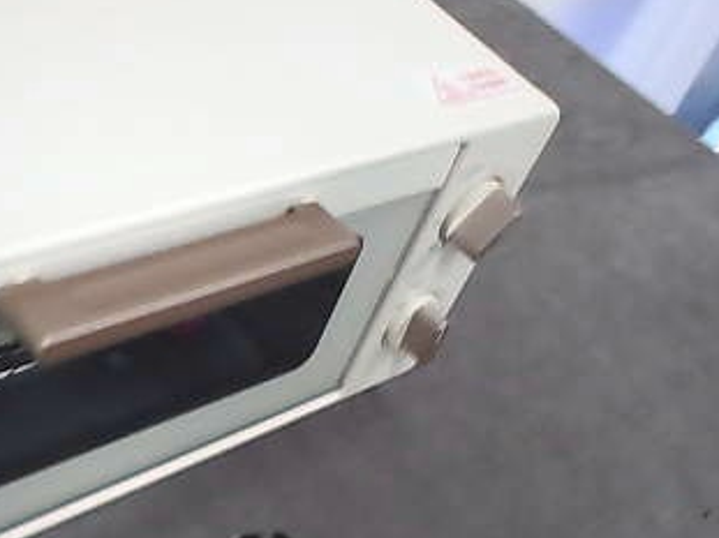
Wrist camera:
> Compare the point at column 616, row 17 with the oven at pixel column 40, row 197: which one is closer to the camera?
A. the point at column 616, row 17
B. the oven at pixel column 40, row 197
B
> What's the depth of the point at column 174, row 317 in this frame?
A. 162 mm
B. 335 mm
B
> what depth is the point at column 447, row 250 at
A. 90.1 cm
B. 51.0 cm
B
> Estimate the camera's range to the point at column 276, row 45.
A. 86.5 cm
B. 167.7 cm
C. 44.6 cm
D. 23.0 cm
C
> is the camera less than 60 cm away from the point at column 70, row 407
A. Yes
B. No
A
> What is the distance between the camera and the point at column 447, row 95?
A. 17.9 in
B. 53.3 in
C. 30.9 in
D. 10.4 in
A
